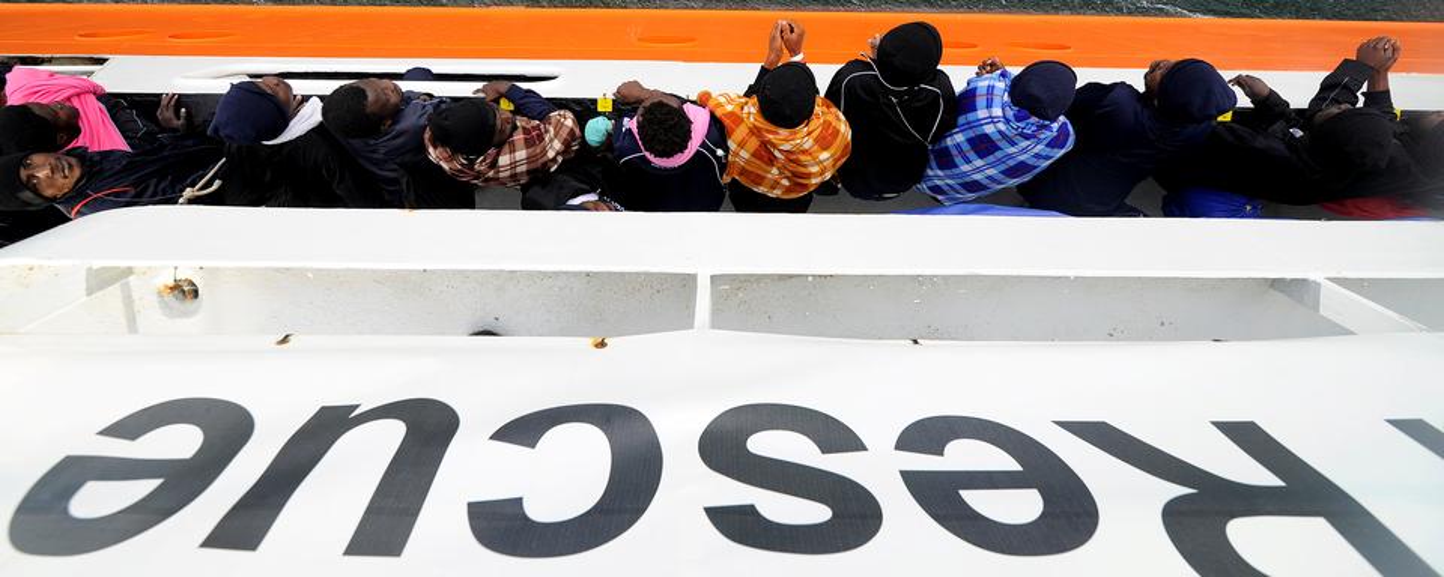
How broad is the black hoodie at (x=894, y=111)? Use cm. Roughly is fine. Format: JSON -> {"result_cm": 45}
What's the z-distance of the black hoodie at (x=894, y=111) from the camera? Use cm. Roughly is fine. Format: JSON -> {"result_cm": 280}
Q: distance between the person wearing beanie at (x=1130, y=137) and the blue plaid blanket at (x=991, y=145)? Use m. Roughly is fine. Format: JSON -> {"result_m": 0.51}
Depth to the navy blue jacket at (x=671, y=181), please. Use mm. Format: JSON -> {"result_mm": 2862}
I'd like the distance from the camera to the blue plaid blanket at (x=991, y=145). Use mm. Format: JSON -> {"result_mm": 2746}
